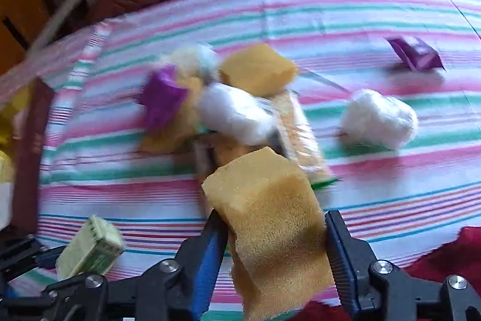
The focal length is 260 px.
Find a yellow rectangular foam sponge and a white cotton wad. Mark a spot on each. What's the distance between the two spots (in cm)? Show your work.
Yellow rectangular foam sponge: at (275, 228), depth ≈ 10.1 cm
White cotton wad: at (377, 121), depth ≈ 20.4 cm
Difference in the image plane ≈ 10.0 cm
Depth difference = 20.4 − 10.1 = 10.3 cm
Straight-line distance = √(difference in the image plane² + depth difference²) = √(10.0² + 10.3²) = 14.4 cm
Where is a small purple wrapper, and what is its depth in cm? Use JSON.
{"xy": [415, 54], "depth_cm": 24.1}
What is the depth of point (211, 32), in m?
0.34
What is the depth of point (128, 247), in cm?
20.8
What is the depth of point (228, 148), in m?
0.22
